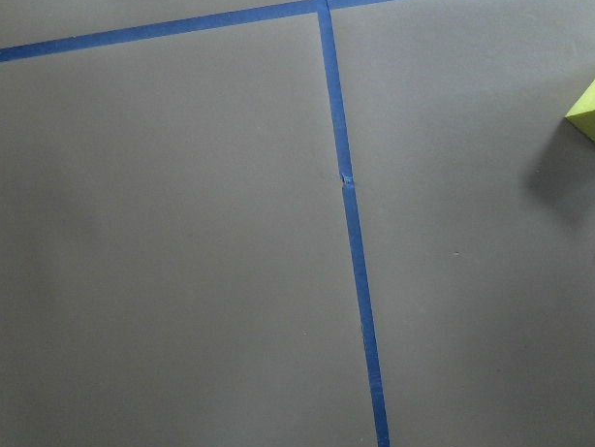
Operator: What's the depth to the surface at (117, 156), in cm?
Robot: approximately 34.5 cm
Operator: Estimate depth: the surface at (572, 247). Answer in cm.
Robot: approximately 35.5 cm
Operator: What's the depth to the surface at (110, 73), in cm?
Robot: approximately 34.0 cm
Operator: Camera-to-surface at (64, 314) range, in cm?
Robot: approximately 35.4 cm
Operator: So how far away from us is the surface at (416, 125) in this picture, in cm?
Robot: approximately 34.7 cm
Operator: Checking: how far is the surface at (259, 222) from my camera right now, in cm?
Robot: approximately 35.1 cm
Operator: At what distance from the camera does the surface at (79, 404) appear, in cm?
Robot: approximately 35.9 cm
